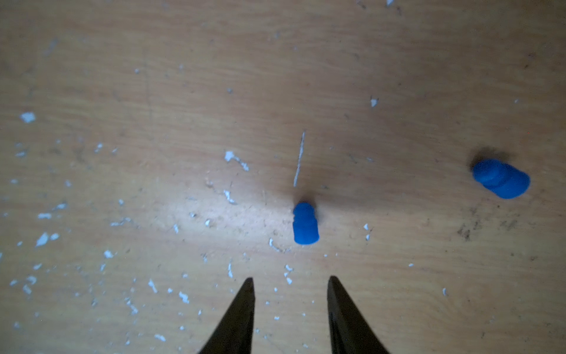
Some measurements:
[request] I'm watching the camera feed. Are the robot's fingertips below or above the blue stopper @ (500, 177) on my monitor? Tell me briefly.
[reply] In the camera image, the robot's fingertips are below the blue stopper @ (500, 177).
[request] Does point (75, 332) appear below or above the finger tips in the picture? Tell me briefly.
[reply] Point (75, 332) appears below the finger tips in the picture.
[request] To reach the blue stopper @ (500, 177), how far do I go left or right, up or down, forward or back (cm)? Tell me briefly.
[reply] 11.0 cm to the right, 4.1 cm up and 3.0 cm forward to reach the blue stopper @ (500, 177).
